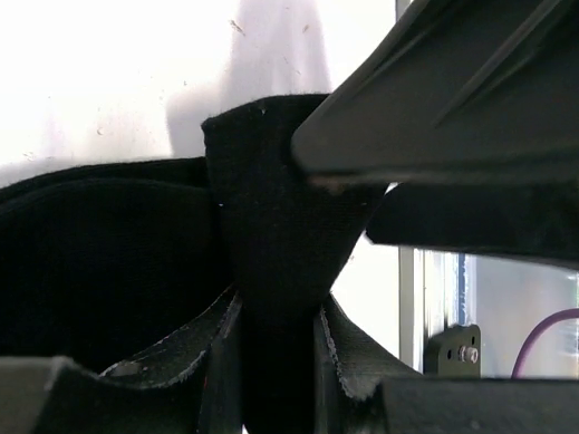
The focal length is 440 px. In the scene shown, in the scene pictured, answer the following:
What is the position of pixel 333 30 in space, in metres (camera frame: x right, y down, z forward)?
(0.020, -0.087, 0.207)

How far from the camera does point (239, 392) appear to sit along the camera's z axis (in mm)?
115

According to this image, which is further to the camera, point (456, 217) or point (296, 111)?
point (456, 217)

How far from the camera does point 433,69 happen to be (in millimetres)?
98

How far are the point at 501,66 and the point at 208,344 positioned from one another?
0.08m

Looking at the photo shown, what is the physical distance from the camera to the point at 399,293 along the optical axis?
0.25m

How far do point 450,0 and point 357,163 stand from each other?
42 mm

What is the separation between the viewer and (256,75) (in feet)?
0.56

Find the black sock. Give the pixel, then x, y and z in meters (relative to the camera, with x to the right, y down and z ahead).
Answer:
(279,248), at (-0.003, 0.009, 0.118)

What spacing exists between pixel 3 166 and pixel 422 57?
10.4cm

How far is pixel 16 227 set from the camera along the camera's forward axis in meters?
0.10

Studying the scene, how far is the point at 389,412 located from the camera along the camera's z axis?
0.03m

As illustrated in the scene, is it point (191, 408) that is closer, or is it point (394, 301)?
point (191, 408)

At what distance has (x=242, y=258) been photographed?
0.397ft

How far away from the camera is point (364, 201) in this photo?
0.12 metres

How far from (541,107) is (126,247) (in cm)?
10.7

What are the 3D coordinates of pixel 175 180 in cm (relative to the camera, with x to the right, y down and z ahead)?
(-3.5, -1.1, 13.7)

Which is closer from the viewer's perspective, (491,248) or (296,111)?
(296,111)
